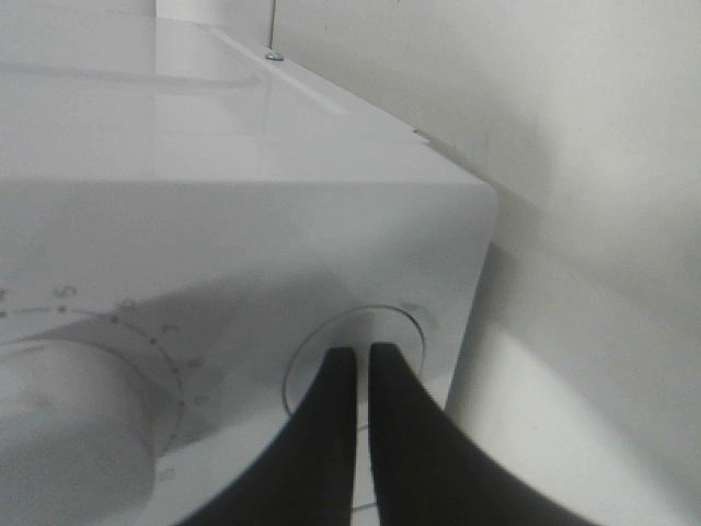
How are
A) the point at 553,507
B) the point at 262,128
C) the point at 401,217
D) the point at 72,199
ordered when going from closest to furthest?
1. the point at 553,507
2. the point at 72,199
3. the point at 401,217
4. the point at 262,128

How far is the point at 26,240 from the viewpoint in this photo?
0.276 feet

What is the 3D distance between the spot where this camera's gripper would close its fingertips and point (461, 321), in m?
0.030

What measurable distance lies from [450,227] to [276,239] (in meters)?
0.038

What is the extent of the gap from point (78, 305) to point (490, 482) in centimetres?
6.9

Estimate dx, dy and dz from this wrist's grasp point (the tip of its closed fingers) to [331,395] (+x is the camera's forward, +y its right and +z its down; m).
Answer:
(-0.026, -0.004, -0.005)

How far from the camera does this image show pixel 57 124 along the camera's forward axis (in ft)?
0.347

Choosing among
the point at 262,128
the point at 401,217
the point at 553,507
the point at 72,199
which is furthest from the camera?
the point at 262,128

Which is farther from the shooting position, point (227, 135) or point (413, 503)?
point (227, 135)

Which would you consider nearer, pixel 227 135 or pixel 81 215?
pixel 81 215

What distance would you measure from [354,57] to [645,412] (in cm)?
16.8

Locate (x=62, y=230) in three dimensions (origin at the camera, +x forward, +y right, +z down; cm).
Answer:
(8.6, -4.5, -0.2)

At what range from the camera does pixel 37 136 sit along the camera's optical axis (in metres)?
0.098

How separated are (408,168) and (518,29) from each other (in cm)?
5.0

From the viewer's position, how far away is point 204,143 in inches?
4.41

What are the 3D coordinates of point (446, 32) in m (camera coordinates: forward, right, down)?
(0.166, 0.029, -0.063)

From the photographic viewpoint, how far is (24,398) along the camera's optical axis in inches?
3.16

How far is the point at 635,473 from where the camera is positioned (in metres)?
0.110

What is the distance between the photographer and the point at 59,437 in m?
0.082

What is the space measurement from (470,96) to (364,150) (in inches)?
1.78

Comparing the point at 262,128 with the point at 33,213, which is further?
the point at 262,128

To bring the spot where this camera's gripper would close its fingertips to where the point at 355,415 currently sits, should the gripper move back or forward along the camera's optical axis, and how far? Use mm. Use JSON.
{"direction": "back", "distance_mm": 22}

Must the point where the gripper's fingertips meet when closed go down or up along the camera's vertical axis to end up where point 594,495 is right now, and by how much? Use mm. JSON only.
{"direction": "down", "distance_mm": 23}

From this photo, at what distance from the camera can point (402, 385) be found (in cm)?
9.8

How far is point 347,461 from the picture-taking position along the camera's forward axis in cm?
8.1

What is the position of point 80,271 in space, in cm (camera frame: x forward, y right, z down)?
(8.9, -4.4, 0.5)

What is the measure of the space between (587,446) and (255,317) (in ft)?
0.254
